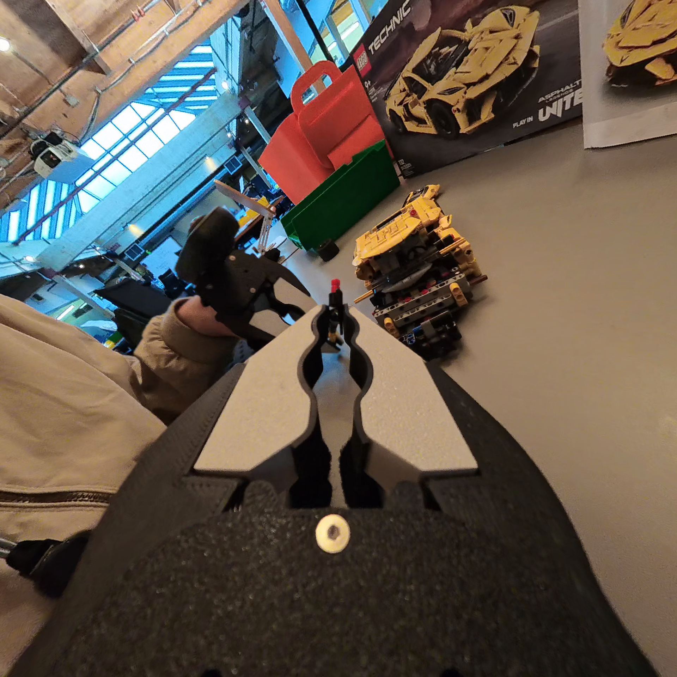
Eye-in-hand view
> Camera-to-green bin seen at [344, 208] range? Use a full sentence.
The green bin seen at [344, 208] sits 66.4 cm from the camera.
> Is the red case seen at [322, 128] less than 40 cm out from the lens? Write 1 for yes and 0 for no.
0
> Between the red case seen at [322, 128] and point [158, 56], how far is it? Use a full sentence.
The distance from point [158, 56] to the red case seen at [322, 128] is 520.5 cm.
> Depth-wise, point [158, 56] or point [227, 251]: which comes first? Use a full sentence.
Of the two, point [158, 56] and point [227, 251], the one nearest the camera is point [227, 251].
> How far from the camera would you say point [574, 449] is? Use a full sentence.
Looking through the camera, point [574, 449] is about 14.1 cm away.
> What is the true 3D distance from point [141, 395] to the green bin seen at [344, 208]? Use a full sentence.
Measured in 3D, the distance from point [141, 395] to the green bin seen at [344, 208] is 54.9 cm.
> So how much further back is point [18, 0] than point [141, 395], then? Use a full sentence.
The depth of point [18, 0] exceeds that of point [141, 395] by 227.9 cm.
